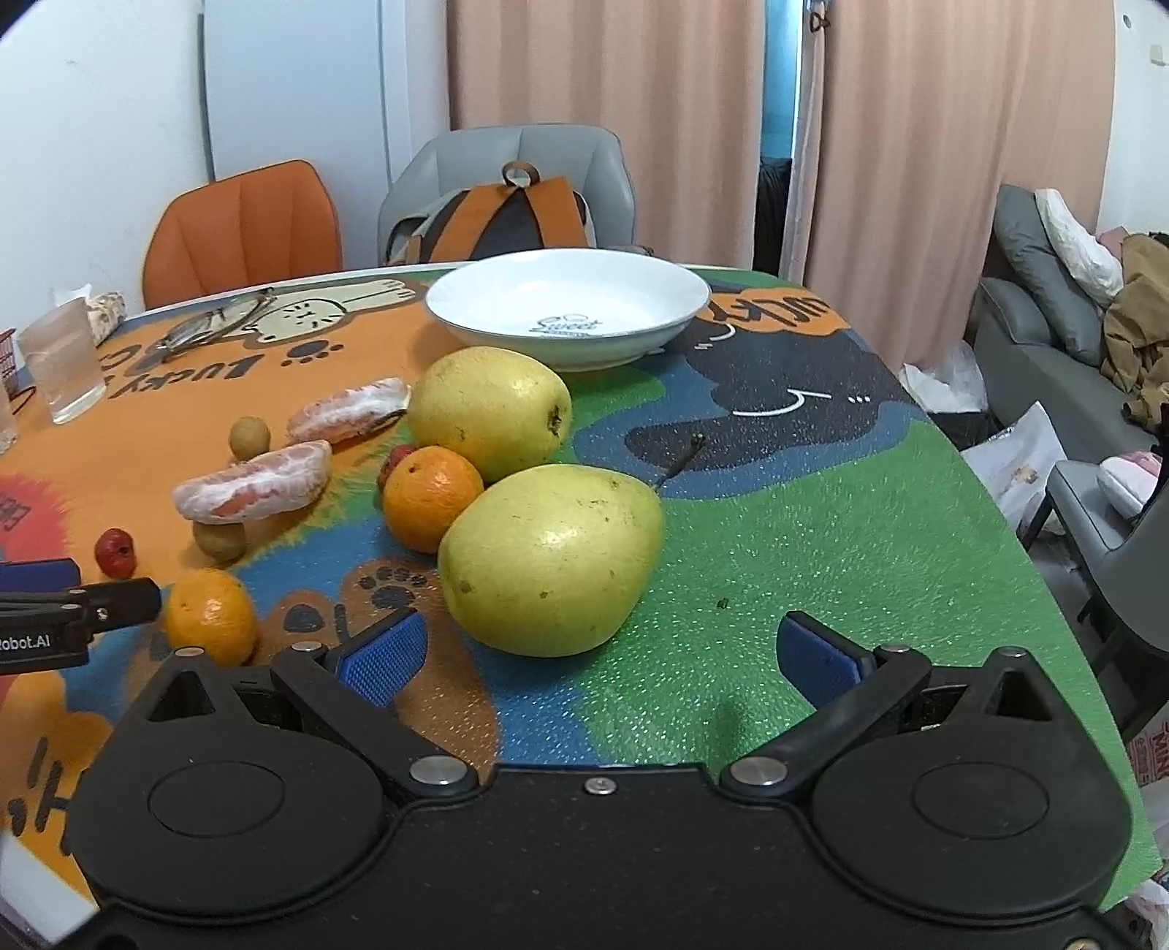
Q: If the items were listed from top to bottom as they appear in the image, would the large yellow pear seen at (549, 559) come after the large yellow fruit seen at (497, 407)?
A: yes
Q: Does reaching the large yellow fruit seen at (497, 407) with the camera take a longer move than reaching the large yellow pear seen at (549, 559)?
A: yes
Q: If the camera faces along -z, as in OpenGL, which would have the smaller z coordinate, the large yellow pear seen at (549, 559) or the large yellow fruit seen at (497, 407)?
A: the large yellow fruit
